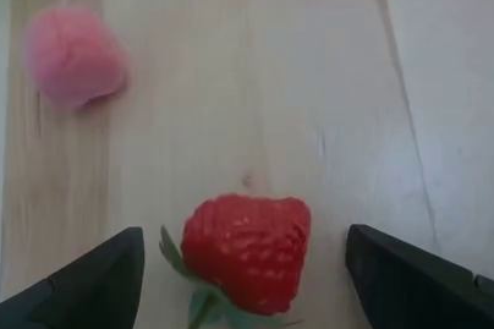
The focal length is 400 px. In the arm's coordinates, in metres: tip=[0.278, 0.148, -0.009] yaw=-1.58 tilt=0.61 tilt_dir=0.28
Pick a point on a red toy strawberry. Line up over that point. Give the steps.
Red toy strawberry: pixel (245, 243)
Where the gripper would land: (248, 240)
Error right in the image: about 0.001 m
Error up in the image: about -0.002 m
Image right, in the arm's axes = (cos(yaw), sin(yaw)) = (cos(-1.58), sin(-1.58)) = (-0.009, -1.000)
Image up, in the arm's axes = (-sin(yaw), cos(yaw)) = (1.000, -0.009)
Move = error right * image right + error up * image up = 0.001 * (-0.009, -1.000) + (-0.002) * (1.000, -0.009) = (-0.002, -0.001) m
New position = tip + move = (0.278, 0.148) + (-0.002, -0.001) = (0.276, 0.147) m
Length of the move = sqrt((-0.002)^2 + (-0.001)^2) = 0.002 m
Lined up to begin with (within 0.02 m)? 0.002 < 0.02, so yes
